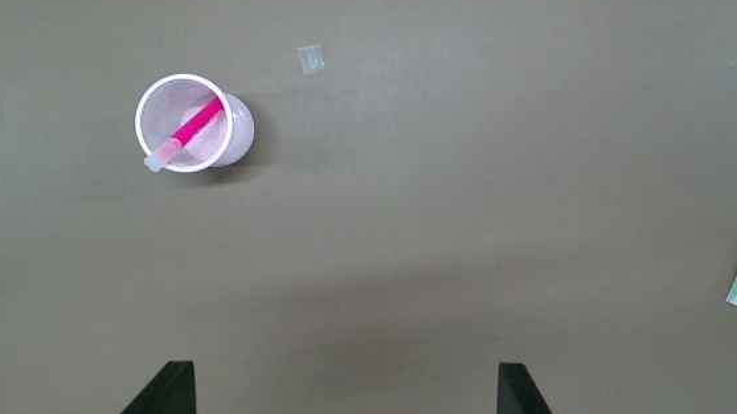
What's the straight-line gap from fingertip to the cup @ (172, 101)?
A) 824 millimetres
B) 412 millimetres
B)
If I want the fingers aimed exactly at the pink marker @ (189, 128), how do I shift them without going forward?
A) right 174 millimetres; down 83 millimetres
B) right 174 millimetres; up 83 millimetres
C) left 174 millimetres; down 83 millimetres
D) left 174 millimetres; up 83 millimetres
D)
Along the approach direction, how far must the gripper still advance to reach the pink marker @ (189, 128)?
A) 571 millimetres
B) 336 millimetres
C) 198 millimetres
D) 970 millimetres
B)
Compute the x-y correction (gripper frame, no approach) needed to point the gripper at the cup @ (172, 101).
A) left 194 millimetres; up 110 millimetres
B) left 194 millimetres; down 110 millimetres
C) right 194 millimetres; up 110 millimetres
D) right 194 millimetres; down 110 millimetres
A)
